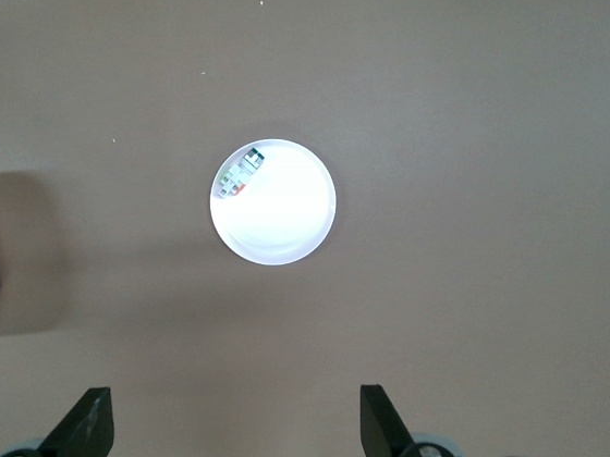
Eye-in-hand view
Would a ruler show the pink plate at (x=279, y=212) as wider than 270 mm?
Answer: no
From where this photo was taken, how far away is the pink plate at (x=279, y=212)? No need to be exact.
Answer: about 63 cm
